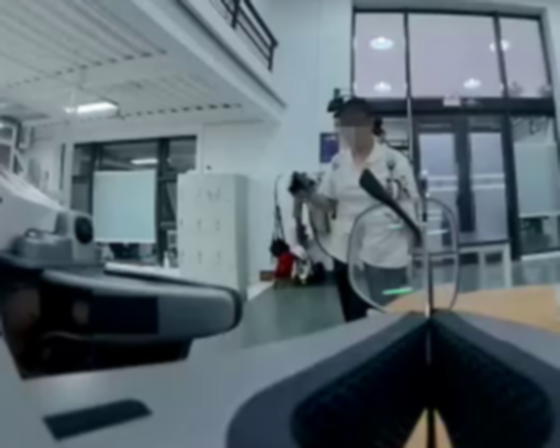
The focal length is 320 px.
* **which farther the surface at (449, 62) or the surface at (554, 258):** The surface at (449, 62).
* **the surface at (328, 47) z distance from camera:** 4.6 m.
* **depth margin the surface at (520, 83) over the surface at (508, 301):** 2.9 m.
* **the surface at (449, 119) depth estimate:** 4.3 m.
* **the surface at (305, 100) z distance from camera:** 4.8 m.
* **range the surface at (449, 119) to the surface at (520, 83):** 1.4 m.
